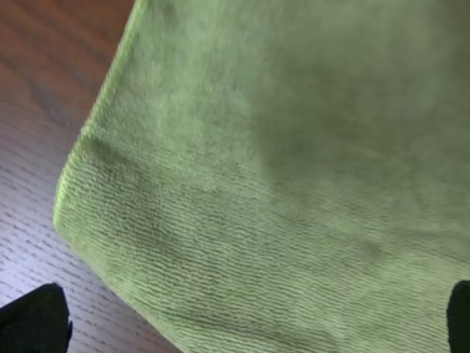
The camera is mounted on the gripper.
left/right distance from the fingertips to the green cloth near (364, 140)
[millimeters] Right 56 mm.
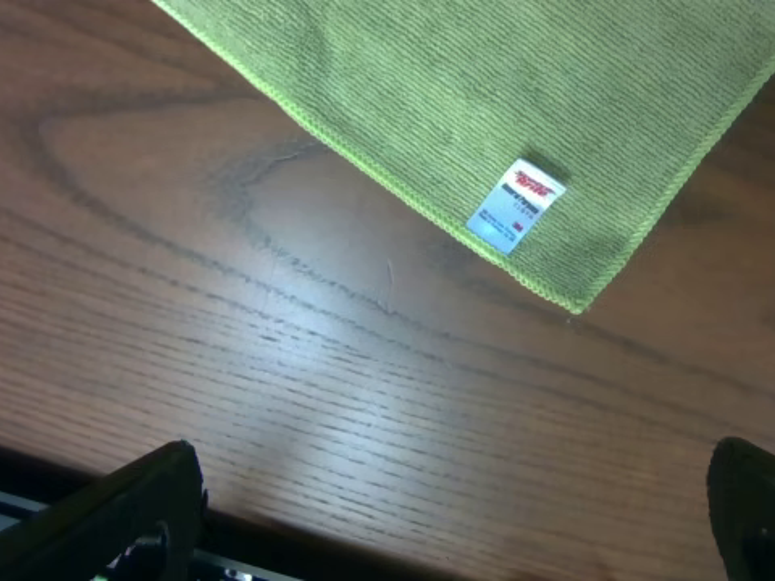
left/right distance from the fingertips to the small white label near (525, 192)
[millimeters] Right 30 mm.
